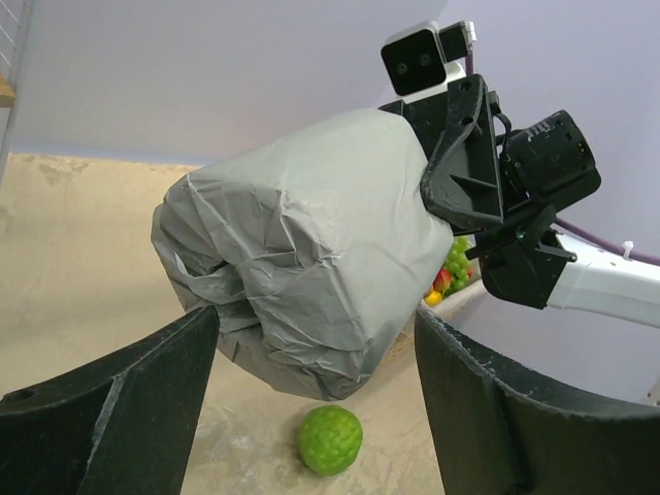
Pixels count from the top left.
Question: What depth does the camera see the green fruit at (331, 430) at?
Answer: I'd say 44.2 centimeters.

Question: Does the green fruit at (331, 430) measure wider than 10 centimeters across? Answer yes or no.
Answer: no

